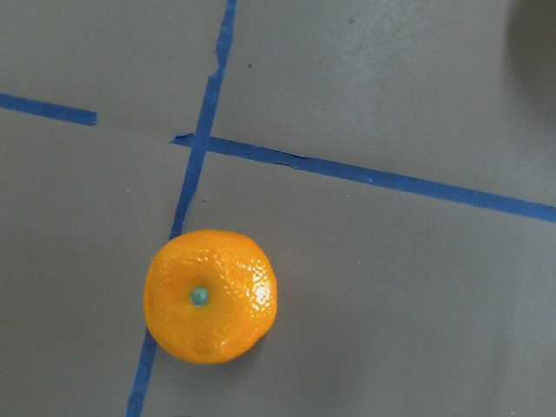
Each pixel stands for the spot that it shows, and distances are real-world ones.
Q1. Work out how far the spot at pixel (113, 334) is from the spot at pixel (248, 14). Round it.
A1. 0.23 m

Q2. What's the camera's distance to the spot at pixel (248, 14)? Round it.
A2. 0.27 m

Q3. Distance of the spot at pixel (305, 321) from the lens? Round it.
A3. 0.25 m

Q4. need distance the spot at pixel (225, 400) to the spot at pixel (472, 384)
Round it.
A4. 0.15 m

Q5. What's the camera depth reading for the spot at pixel (441, 219)? Round it.
A5. 0.26 m

Q6. How far are the spot at pixel (20, 363) and the spot at pixel (305, 321) from each other? Round it.
A6. 0.19 m

Q7. Is it more than 0.18 m from the camera to the spot at pixel (225, 400)? True or false?
A7. True

